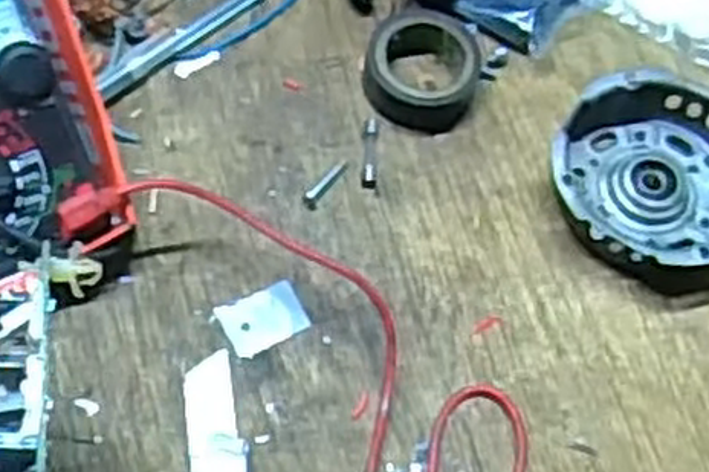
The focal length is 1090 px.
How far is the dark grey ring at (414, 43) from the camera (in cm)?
47.7
